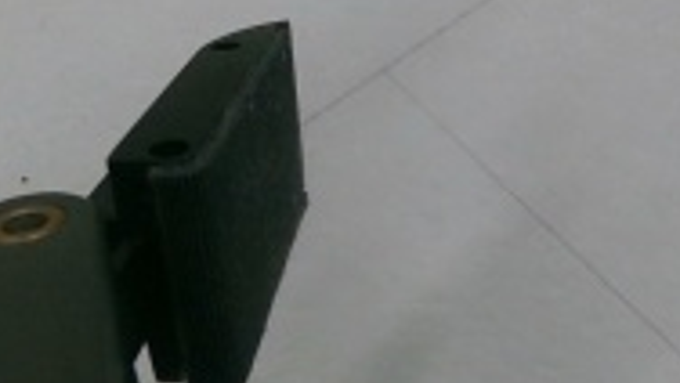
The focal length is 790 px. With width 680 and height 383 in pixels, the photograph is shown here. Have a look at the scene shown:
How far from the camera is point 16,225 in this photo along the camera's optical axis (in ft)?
0.273

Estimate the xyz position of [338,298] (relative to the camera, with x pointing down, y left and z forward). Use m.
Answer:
(0.020, 0.000, 0.154)

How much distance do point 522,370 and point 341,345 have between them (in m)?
0.034

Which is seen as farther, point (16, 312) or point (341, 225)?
point (341, 225)

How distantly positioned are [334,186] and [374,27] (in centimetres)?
4.4

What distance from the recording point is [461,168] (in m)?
0.165

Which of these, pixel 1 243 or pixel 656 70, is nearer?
pixel 1 243

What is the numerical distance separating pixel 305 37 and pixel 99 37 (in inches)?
1.91

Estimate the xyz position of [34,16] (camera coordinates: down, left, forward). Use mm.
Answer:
(-42, 72, 198)

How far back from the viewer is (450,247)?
15.6 centimetres

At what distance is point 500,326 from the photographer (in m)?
0.147

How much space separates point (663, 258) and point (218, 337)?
0.320ft

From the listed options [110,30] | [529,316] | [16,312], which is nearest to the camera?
[16,312]

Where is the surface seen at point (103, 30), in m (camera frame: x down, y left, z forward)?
(-0.038, 0.055, 0.194)

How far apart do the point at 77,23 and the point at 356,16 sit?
66mm

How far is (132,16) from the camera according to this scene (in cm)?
19.6

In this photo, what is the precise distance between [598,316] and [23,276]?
4.15 inches

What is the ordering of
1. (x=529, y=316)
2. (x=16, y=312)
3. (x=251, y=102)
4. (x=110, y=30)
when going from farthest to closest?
1. (x=110, y=30)
2. (x=529, y=316)
3. (x=251, y=102)
4. (x=16, y=312)

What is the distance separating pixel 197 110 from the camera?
0.301 ft

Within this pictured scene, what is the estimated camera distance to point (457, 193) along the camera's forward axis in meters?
0.162

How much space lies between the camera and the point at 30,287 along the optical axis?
0.243 feet

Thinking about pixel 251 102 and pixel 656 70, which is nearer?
pixel 251 102

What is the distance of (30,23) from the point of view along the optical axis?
0.197 meters
